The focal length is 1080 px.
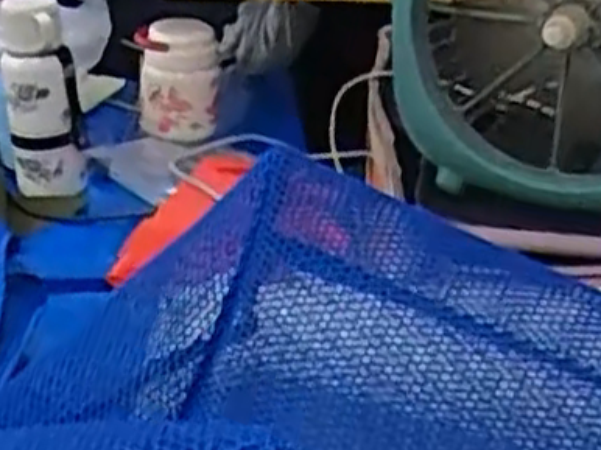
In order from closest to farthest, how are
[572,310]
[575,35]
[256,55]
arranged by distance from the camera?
1. [572,310]
2. [575,35]
3. [256,55]

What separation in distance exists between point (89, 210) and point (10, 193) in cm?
10.7

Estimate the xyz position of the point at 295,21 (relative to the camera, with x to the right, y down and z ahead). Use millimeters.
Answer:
(-8, -300, 1585)

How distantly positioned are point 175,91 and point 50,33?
0.691 ft

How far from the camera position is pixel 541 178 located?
67.4 centimetres

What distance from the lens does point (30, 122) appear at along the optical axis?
1.197m

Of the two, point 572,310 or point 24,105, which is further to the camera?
point 24,105

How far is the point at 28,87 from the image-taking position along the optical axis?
1.171 metres

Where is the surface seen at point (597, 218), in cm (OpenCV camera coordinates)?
(18.1, -0.4, 66.2)

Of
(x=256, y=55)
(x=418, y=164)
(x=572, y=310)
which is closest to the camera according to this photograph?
(x=572, y=310)

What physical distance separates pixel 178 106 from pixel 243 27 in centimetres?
40.0

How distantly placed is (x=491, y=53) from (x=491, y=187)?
0.307 ft

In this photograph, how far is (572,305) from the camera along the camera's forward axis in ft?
1.497

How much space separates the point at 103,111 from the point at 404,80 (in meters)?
0.853

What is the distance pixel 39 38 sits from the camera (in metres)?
1.149

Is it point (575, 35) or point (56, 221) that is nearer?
point (575, 35)

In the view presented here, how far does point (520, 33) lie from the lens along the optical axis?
0.682 metres

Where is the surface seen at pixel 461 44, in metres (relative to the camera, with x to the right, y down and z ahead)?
(0.109, -0.122, 0.730)

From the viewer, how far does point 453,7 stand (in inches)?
29.88

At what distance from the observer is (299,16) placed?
5.149 ft

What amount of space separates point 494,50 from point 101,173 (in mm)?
664

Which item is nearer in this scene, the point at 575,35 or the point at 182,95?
the point at 575,35

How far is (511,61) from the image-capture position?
703 millimetres
